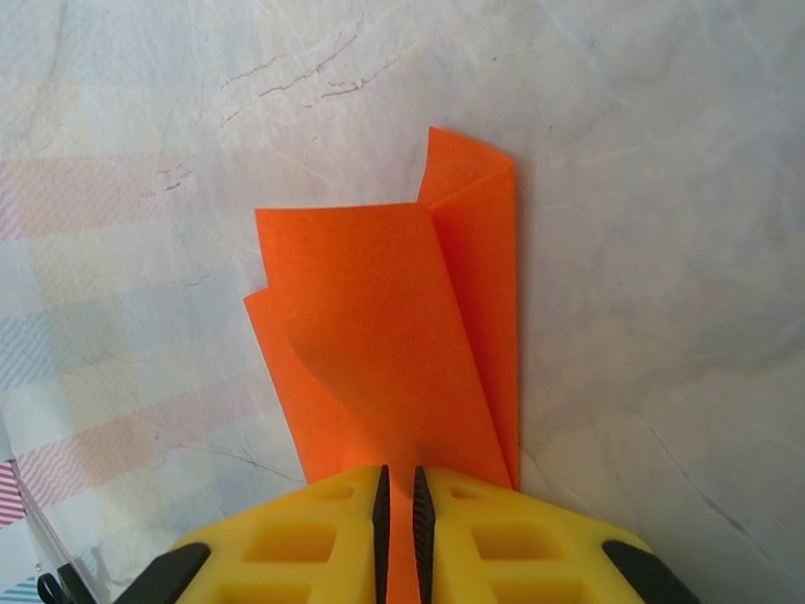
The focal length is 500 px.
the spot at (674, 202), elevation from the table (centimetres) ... 0.0
